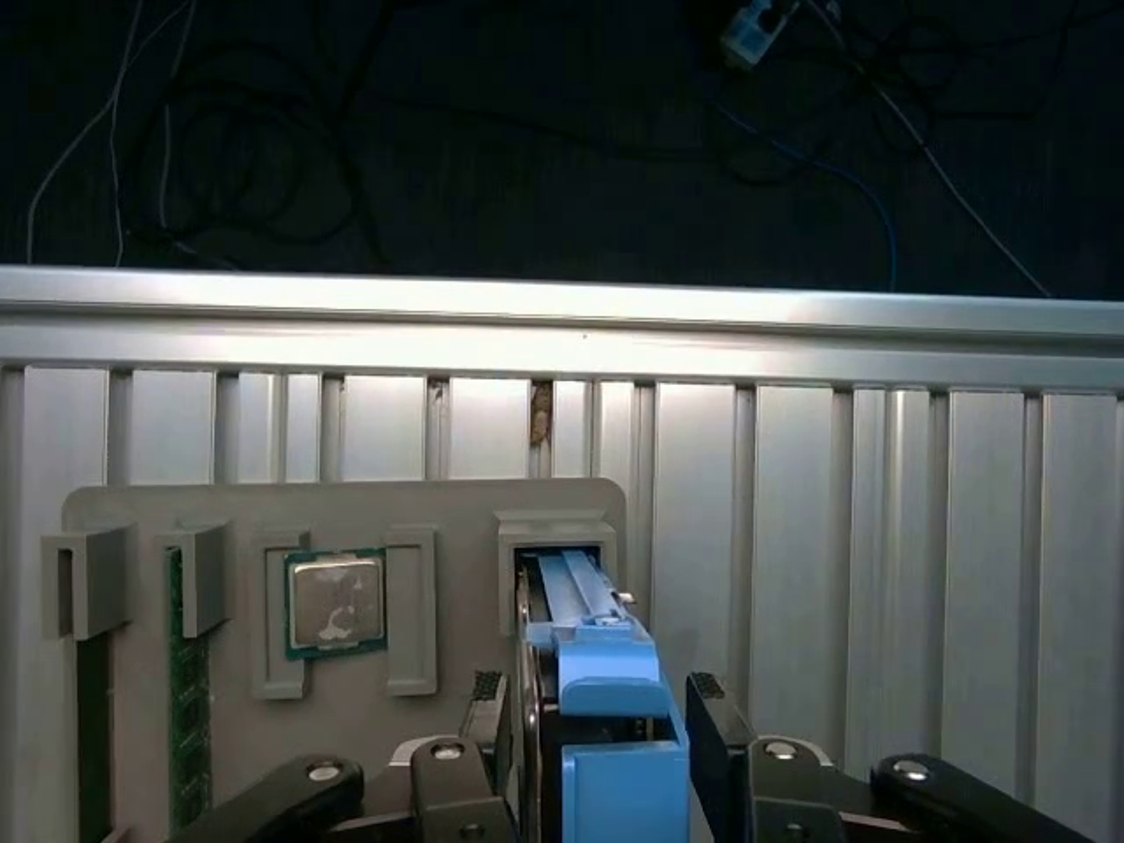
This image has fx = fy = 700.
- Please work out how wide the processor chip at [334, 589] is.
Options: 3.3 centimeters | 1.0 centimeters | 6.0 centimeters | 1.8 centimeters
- 3.3 centimeters
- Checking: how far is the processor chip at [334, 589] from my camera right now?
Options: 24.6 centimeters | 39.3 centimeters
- 24.6 centimeters
